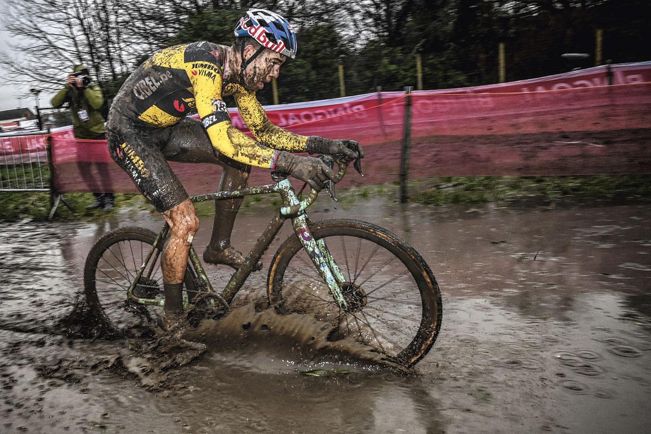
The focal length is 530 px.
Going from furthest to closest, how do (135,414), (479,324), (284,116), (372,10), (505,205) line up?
(372,10) > (284,116) > (505,205) > (479,324) > (135,414)

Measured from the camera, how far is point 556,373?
2.81m

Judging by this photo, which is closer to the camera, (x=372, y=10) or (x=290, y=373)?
(x=290, y=373)

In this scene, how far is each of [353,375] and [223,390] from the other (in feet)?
2.40

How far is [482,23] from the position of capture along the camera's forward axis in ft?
49.4

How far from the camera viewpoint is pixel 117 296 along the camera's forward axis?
4.49 m

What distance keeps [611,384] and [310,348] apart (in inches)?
64.4

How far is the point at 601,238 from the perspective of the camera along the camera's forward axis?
512 cm

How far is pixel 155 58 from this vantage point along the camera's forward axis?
322cm

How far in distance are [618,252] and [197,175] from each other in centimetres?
562

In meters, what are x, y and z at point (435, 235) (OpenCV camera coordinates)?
(1.18, 0.20, 5.67)

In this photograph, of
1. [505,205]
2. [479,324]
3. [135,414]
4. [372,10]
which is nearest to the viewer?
[135,414]

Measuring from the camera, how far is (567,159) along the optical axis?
6.64 metres

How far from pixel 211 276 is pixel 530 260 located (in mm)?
2878

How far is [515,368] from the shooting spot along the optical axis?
2914mm

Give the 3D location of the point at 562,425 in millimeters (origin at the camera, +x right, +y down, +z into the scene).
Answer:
(1074, 942, 2389)

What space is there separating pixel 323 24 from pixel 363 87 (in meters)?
2.61

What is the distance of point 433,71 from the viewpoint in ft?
46.9

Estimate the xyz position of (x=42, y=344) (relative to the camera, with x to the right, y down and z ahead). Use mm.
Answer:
(-1980, 892, 3686)

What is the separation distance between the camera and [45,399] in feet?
9.74

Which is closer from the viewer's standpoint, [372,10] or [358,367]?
[358,367]

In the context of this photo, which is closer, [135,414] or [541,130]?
[135,414]

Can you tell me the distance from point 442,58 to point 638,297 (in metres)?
11.7
